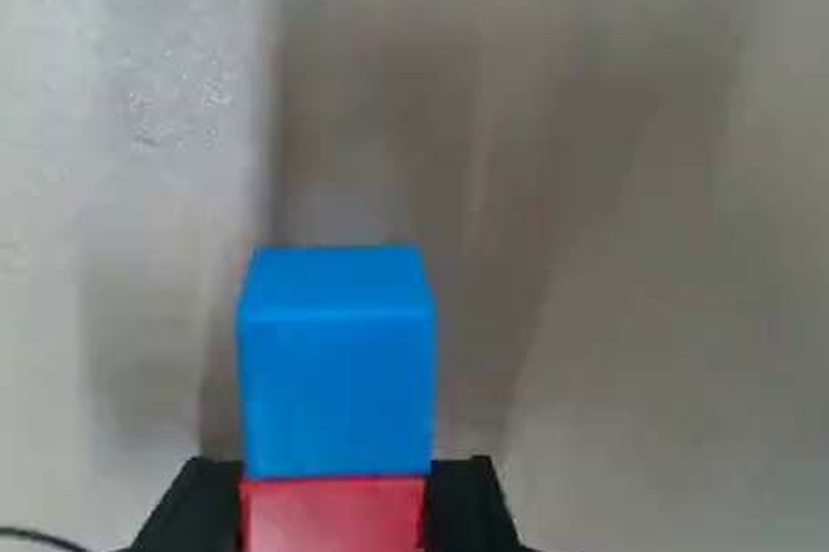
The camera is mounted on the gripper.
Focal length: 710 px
For moving the red block at [332, 543] to the blue magnetic block at [336, 323], state the direction in the image: up or down. Return JSON.
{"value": "up"}
So the gripper opens to 68mm. Is the blue magnetic block at [336, 323] narrow enough for it? Return JSON.
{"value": true}
